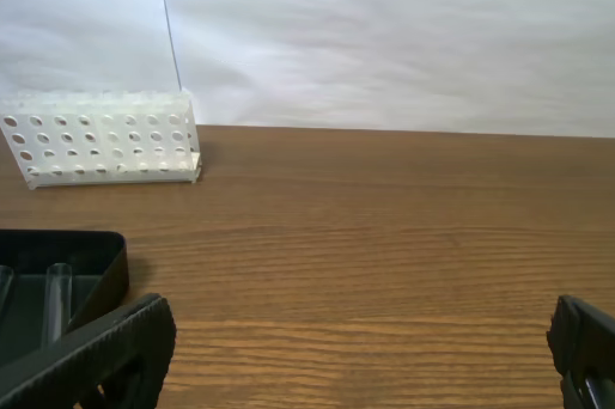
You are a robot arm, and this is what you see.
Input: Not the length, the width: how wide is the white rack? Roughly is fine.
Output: approx. 10 cm
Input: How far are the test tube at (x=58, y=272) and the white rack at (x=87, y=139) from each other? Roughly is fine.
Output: approx. 16 cm
